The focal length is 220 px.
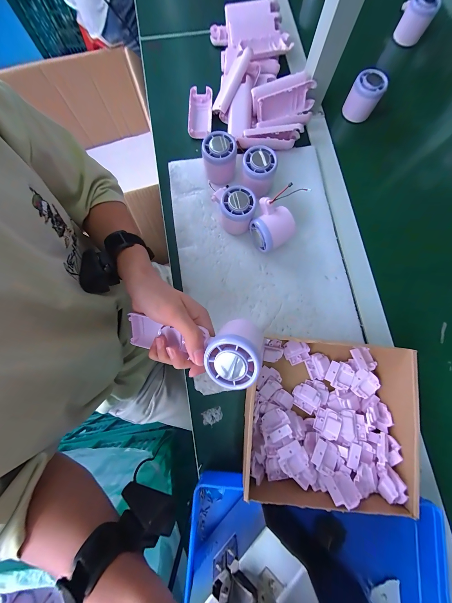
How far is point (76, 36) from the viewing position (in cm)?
123.4

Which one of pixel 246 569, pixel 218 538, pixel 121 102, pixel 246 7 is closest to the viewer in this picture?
pixel 246 569

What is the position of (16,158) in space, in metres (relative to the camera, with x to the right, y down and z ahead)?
(-0.193, -0.131, 0.198)

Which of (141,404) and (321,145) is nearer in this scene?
(321,145)

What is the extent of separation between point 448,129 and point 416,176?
0.433 ft

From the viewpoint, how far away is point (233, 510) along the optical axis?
0.943 ft

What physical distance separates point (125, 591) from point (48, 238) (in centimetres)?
31.5

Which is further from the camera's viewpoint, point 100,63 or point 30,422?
point 100,63

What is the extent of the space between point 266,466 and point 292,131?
1.750 ft

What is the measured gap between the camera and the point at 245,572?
22.4cm

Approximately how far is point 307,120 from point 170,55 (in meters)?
0.474

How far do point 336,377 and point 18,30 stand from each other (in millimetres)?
2130

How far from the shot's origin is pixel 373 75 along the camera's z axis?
39.2cm

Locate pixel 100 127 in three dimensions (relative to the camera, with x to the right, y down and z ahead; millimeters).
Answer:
(-438, -608, 754)

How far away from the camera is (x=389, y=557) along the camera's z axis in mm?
294

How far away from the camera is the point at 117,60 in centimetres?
59.8

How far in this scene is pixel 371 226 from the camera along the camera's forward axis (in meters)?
0.855

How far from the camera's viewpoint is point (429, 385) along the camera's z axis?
0.513 meters

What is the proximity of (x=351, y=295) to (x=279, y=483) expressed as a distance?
0.961 feet

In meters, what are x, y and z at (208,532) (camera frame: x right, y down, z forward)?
(-0.025, 0.317, 0.296)

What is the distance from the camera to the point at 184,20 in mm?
683

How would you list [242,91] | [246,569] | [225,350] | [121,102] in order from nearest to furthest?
[225,350]
[246,569]
[242,91]
[121,102]

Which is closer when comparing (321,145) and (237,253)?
(237,253)
